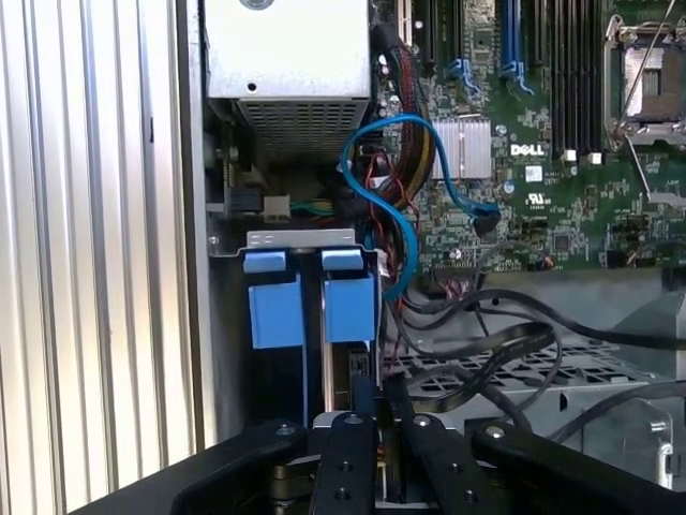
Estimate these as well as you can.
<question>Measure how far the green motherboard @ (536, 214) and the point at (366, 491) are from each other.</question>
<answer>about 29.7 cm</answer>
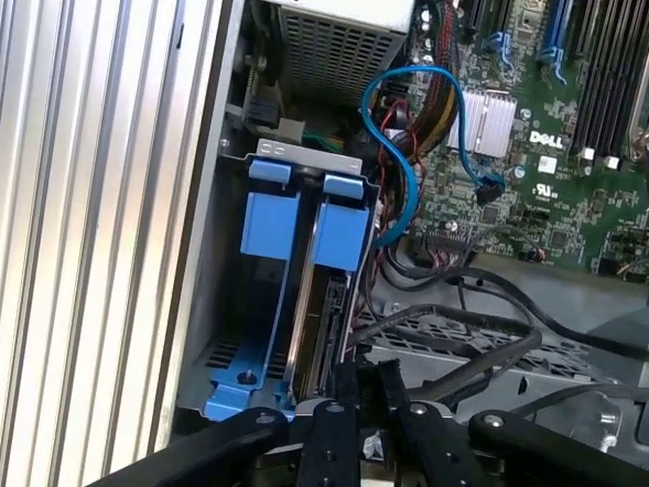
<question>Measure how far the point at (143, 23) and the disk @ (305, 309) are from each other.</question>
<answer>about 25.3 cm</answer>
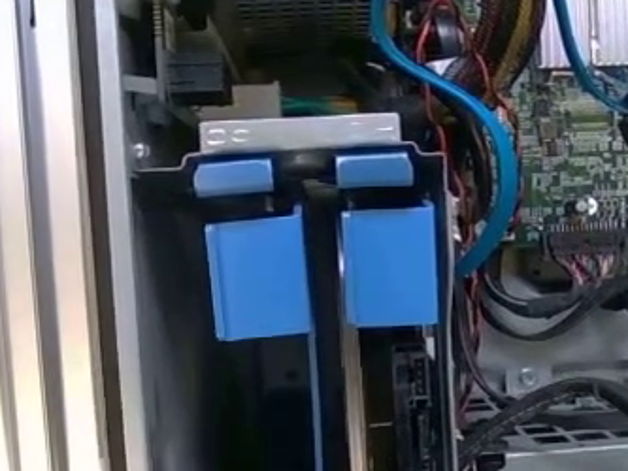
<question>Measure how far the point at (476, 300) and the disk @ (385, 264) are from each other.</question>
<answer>about 14.8 cm</answer>
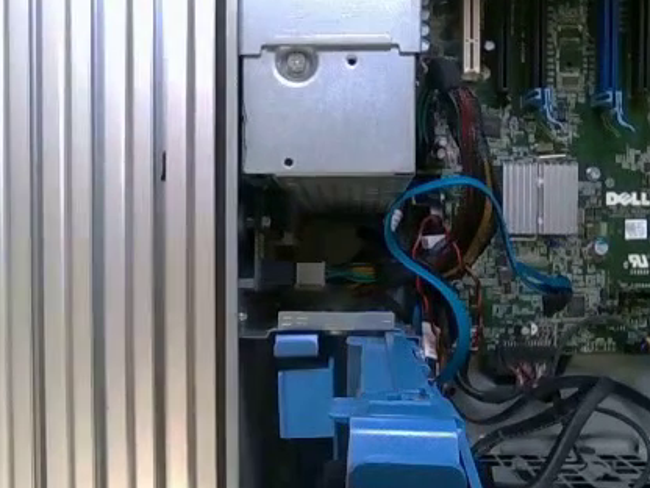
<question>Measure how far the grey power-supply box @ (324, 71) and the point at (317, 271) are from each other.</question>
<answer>about 9.5 cm</answer>
